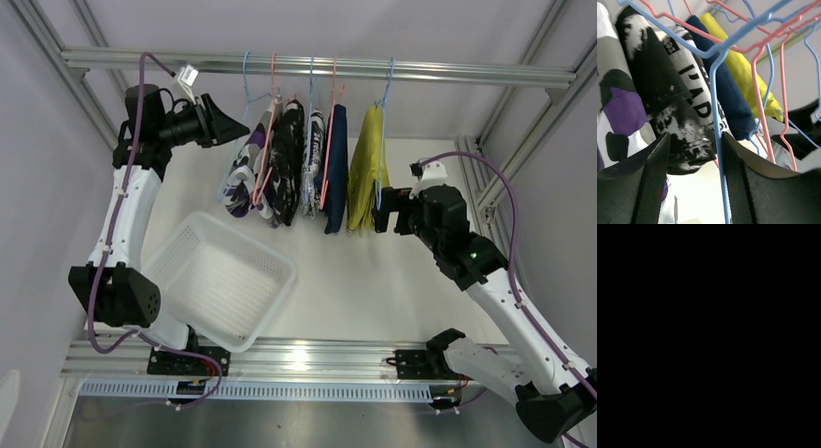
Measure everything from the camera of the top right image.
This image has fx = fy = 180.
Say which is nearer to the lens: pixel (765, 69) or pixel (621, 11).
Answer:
Weighing pixel (765, 69) against pixel (621, 11) for camera distance, the nearer is pixel (621, 11).
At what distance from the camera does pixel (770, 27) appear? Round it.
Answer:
From the viewpoint of this photo, pixel (770, 27) is 29 inches away.
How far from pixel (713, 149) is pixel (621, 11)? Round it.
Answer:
Pixel (713, 149) lies at a distance from pixel (621, 11) of about 9 inches.
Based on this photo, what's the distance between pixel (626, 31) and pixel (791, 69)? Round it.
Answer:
A straight line from pixel (626, 31) to pixel (791, 69) would be 28 inches long.
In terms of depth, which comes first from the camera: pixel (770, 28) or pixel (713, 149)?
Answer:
In the depth comparison of pixel (770, 28) and pixel (713, 149), the closer one is pixel (713, 149).
